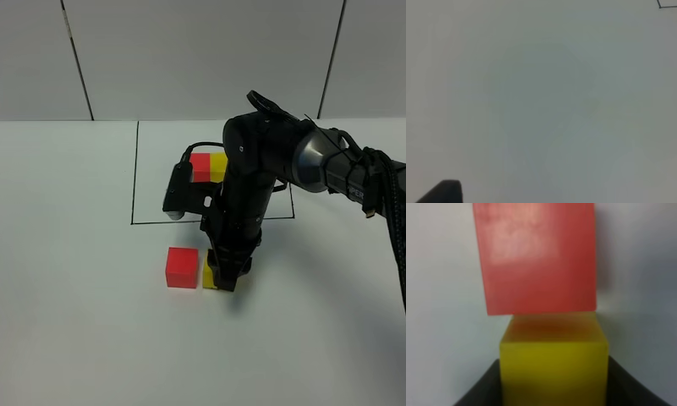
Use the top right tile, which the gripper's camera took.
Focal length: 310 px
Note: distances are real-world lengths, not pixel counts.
The direct distance between the point at (x=440, y=106) and the point at (x=410, y=55) works out to 73 millimetres.
The camera sees the point at (x=540, y=140) at a depth of 265 millimetres.
Along the camera's viewing axis, the point at (x=533, y=38) is 325 millimetres out.
The distance from the point at (x=484, y=173) to the point at (x=540, y=140) is 51 millimetres.
From the camera's viewpoint, the closer of the point at (x=410, y=55) and the point at (x=484, y=173) is the point at (x=484, y=173).
In camera coordinates, the point at (x=440, y=106) has a depth of 288 millimetres.
The Euclidean distance from the point at (x=533, y=38) to the point at (x=595, y=145) measures 134 millimetres.
Along the camera's viewing axis, the point at (x=448, y=114) is 283 millimetres out.
